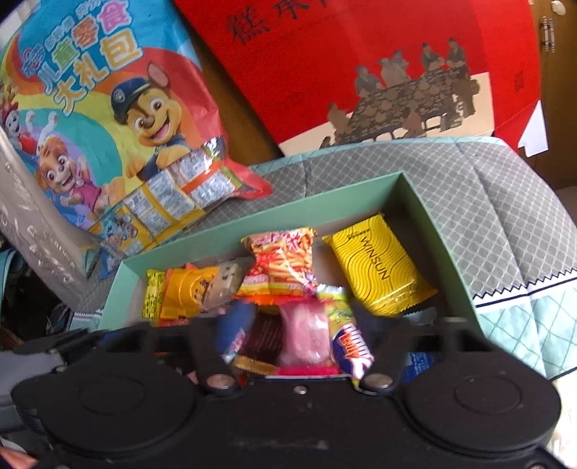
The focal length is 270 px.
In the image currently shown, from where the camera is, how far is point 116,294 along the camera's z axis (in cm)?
29.9

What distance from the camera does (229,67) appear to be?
291mm

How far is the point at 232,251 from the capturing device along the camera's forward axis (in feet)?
1.034

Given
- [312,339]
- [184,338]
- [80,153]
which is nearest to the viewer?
[184,338]

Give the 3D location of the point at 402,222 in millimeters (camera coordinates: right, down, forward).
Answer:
(109, -17, 267)

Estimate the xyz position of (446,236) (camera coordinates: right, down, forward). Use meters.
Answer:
(0.152, -0.002, 0.247)

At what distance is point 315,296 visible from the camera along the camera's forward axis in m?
0.229

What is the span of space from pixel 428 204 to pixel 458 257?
79 millimetres

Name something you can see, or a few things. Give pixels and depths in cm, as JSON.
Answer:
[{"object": "red box", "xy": [361, 54], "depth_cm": 28.2}, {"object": "pink candy", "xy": [307, 336], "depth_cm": 20.1}, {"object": "yellow pack", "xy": [379, 274], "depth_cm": 22.4}, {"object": "grey quilted cloth", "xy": [505, 202], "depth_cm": 23.9}, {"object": "big cartoon snack bag", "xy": [90, 119], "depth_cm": 28.7}]

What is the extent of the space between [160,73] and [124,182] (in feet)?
0.564

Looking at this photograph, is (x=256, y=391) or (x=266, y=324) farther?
(x=266, y=324)

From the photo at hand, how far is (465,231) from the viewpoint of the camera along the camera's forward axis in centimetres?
24.2

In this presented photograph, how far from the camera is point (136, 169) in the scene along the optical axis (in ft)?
1.108

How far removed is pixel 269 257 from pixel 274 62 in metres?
0.249

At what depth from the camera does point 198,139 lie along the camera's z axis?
1.120ft

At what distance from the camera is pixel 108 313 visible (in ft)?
0.904

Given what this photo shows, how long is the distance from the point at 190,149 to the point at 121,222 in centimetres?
17.4

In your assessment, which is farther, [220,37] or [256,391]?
[220,37]
